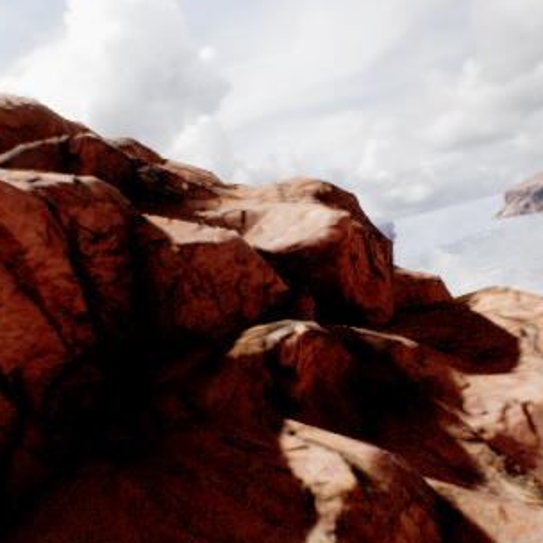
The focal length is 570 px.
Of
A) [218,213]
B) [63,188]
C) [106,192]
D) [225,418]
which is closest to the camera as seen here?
[225,418]

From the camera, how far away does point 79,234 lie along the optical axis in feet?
66.9

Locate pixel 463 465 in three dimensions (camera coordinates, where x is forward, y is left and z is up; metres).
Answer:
(16.23, -5.57, -5.67)

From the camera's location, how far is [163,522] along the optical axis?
37.0 feet

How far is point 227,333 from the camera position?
19376mm

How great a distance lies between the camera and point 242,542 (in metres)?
10.8

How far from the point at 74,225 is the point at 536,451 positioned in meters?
17.2

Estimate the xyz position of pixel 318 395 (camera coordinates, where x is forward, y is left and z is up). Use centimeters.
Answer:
(1802, -151, -402)

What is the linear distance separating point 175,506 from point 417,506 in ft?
18.5

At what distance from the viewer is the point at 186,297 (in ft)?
67.8

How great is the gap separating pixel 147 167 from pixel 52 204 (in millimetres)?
10674

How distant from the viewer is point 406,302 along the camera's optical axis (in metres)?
36.5

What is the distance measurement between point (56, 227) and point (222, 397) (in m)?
8.36

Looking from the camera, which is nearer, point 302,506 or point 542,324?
point 302,506

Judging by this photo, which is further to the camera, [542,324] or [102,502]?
[542,324]

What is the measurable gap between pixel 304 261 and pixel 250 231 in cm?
386

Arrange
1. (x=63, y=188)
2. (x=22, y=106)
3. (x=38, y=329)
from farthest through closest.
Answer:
1. (x=22, y=106)
2. (x=63, y=188)
3. (x=38, y=329)

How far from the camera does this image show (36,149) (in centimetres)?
2677

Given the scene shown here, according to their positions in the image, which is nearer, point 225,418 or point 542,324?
point 225,418

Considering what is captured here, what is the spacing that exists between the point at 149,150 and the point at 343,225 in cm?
2419

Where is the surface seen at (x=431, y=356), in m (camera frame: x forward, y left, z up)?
(22.16, -6.22, -3.38)

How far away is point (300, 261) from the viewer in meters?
24.8

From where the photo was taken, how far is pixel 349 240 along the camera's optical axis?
25.8 metres
